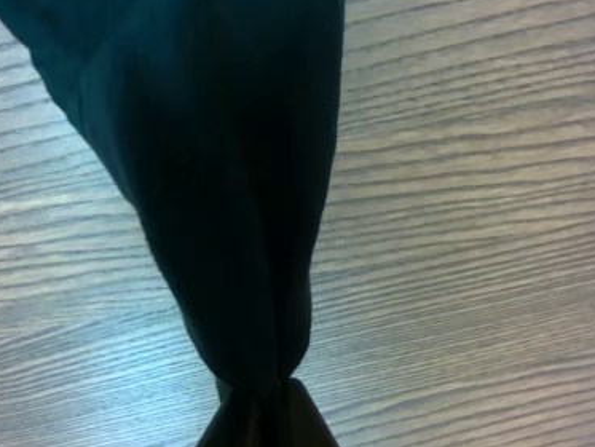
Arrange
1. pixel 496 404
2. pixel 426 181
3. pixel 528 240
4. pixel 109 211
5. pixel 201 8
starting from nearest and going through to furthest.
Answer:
pixel 201 8
pixel 109 211
pixel 426 181
pixel 528 240
pixel 496 404

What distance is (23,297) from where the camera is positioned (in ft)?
0.87

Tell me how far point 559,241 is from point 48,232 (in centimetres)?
28.3

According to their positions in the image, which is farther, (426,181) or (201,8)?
(426,181)

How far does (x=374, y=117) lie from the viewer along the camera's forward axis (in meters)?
0.27

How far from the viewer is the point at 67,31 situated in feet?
0.74

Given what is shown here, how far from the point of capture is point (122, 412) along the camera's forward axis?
0.977ft

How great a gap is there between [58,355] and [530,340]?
281 millimetres

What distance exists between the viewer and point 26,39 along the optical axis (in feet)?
0.73

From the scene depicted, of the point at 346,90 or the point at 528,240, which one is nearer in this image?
the point at 346,90

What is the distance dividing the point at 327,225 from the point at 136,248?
0.334 feet

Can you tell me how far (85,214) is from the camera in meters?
0.26

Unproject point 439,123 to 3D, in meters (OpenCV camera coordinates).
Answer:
(0.073, -0.052, 0.272)

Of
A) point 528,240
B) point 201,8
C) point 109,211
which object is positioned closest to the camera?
point 201,8

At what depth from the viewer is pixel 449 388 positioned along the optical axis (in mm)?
332

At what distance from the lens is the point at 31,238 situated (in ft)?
0.83

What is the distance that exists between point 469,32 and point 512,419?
246 millimetres

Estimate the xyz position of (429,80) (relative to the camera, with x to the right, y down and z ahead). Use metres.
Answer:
(0.066, -0.072, 0.263)

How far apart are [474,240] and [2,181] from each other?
0.826ft

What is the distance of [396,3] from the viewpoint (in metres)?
0.25

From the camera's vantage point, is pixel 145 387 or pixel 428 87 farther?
pixel 145 387

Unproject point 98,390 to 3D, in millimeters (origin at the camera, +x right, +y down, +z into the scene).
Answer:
(-114, 95, 290)

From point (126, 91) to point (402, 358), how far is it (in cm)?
21.8
